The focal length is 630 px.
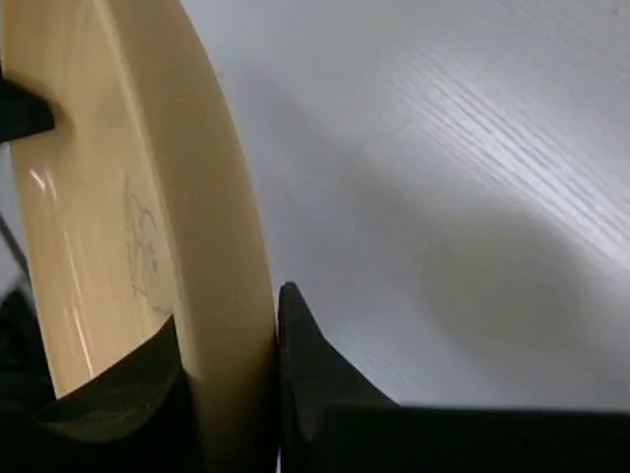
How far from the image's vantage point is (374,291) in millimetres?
373

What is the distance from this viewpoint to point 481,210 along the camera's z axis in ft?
1.133

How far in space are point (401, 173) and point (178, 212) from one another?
0.291 m

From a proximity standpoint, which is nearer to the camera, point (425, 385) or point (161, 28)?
point (161, 28)

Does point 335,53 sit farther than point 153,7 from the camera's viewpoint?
Yes

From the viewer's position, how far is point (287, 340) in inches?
4.10

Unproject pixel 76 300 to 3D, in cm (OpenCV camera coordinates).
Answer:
(-9.5, 2.6, 24.5)

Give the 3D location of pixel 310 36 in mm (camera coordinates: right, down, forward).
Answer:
(-4, -133, 412)

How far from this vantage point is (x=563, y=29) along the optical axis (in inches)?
13.09

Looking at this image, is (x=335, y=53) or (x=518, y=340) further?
(x=335, y=53)

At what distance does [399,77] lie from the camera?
377 mm

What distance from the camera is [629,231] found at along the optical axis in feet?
1.018

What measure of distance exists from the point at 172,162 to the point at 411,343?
28.7 centimetres

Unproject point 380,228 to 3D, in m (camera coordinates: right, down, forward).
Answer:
(0.038, -0.005, 0.374)

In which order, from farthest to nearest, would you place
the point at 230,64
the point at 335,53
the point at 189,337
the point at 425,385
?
the point at 230,64, the point at 335,53, the point at 425,385, the point at 189,337

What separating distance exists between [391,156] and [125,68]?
0.966 ft

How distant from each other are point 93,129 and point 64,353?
9.2 cm

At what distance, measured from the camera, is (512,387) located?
331mm

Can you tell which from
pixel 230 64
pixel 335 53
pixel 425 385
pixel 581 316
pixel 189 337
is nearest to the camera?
pixel 189 337

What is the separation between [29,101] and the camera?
8.68 inches

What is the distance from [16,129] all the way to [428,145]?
225 millimetres

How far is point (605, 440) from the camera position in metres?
0.034
